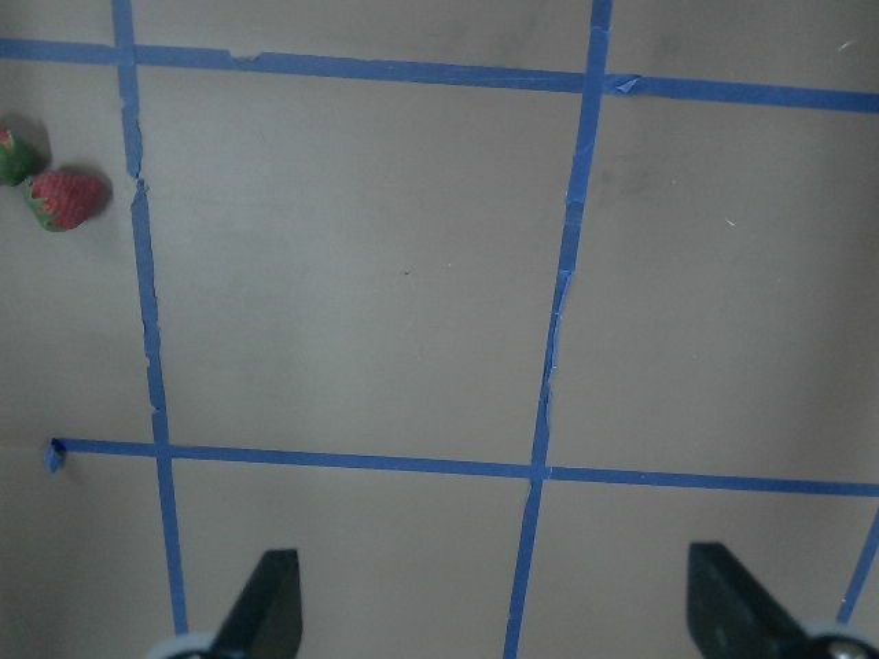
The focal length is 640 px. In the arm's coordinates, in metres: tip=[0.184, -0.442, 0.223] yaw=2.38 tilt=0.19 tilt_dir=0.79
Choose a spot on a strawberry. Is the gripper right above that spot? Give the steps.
Strawberry: at (62, 199)
Where the gripper would land: (465, 316)
Gap right in the image ≈ -0.212 m
Gap up in the image ≈ 0.076 m
Image right, in the arm's axes = (cos(yaw), sin(yaw)) = (cos(2.38), sin(2.38)) = (-0.724, 0.690)
Image up, in the arm's axes = (-sin(yaw), cos(yaw)) = (-0.690, -0.724)
Move = gap right × image right + gap up × image up = -0.212 × (-0.724, 0.690) + 0.076 × (-0.690, -0.724) = (0.101, -0.201) m
Target = tip + move = (0.184, -0.442) + (0.101, -0.201) = (0.285, -0.643) m
Length of the move = √(0.101² + (-0.201)²) = 0.225 m
Lined up (within 0.02 m)? 0.225 ≥ 0.02, so no
